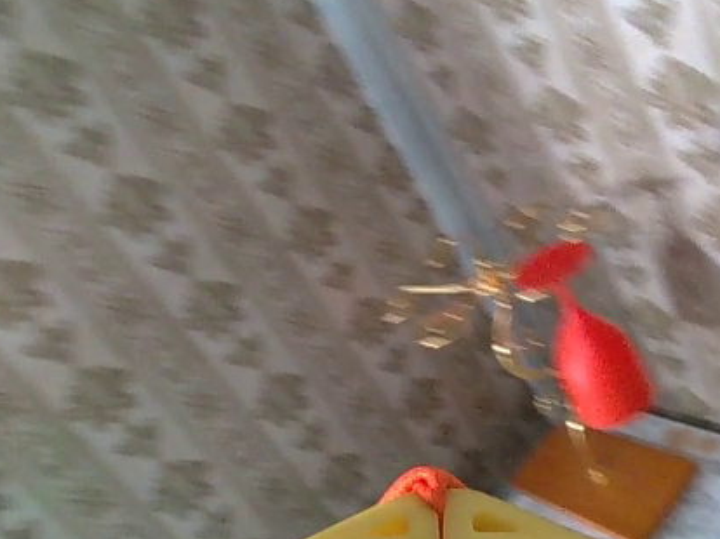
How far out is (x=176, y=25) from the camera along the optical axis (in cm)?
71.6

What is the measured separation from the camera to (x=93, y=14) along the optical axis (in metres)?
0.679

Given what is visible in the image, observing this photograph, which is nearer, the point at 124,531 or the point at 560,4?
the point at 560,4

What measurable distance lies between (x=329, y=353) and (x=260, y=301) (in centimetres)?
10.9

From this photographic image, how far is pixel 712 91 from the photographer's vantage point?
1.693ft

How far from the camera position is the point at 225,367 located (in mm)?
765

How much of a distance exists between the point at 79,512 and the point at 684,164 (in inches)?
26.44

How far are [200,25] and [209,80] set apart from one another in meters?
0.057

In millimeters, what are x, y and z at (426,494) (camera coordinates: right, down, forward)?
(9, 29, 86)

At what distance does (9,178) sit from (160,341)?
21.0cm

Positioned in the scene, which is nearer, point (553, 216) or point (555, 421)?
point (553, 216)

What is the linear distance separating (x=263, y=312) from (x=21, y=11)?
372 mm

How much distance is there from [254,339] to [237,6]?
36.4 cm

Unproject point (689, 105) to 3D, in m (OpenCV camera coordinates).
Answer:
(0.276, -0.138, 0.541)

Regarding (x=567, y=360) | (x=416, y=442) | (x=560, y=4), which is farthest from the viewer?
(x=416, y=442)

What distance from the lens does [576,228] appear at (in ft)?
2.469

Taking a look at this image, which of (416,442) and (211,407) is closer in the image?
(211,407)

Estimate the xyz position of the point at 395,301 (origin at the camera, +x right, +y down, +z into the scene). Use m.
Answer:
(0.047, 0.041, 0.864)

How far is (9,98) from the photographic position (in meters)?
0.651

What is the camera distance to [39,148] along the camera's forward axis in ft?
2.183

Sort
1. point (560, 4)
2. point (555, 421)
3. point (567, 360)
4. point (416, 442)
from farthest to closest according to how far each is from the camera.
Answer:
point (555, 421) → point (416, 442) → point (567, 360) → point (560, 4)

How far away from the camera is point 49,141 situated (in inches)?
26.37

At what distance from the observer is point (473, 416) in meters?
0.937
